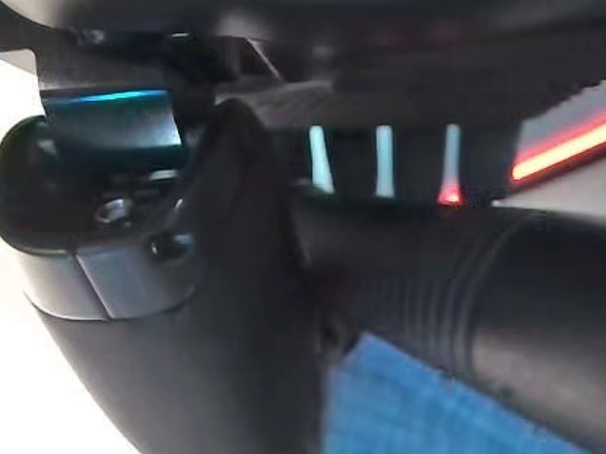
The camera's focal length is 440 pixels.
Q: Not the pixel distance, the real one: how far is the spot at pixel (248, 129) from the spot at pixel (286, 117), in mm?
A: About 20 millimeters
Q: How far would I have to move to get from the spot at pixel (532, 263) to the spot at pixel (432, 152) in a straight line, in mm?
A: About 54 millimeters
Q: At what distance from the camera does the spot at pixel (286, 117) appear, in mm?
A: About 86 millimeters
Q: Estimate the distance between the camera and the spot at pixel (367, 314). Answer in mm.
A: About 79 millimeters
